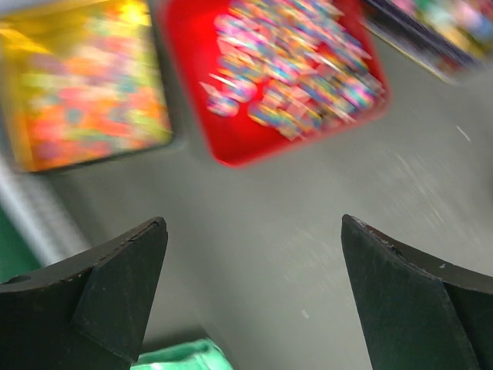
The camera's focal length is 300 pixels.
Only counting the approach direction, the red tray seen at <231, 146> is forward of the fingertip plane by 18.1 cm.
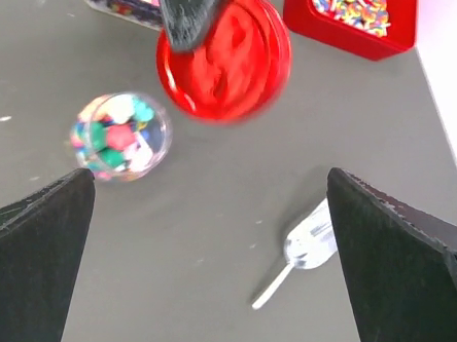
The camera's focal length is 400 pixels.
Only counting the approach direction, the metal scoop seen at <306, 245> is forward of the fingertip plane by 11.0 cm.
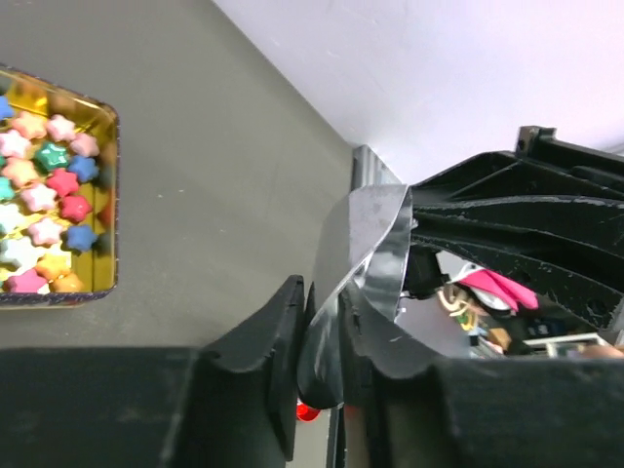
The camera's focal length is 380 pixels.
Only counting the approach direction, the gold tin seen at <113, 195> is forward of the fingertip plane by 15.1 cm.
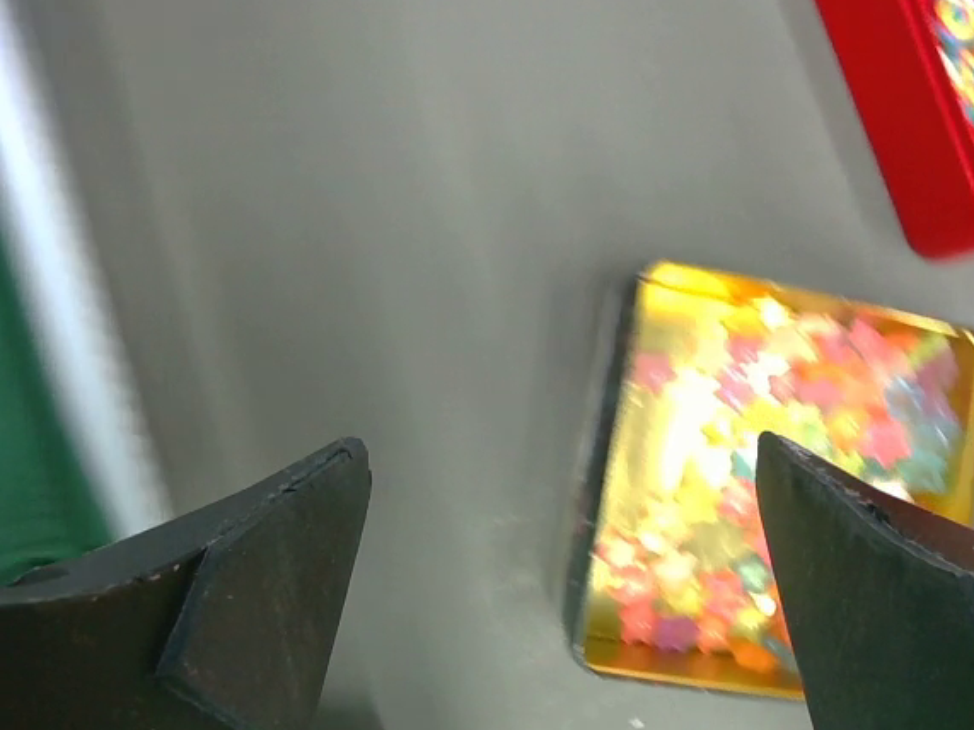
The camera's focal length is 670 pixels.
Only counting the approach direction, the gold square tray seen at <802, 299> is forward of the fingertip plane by 14.9 cm.
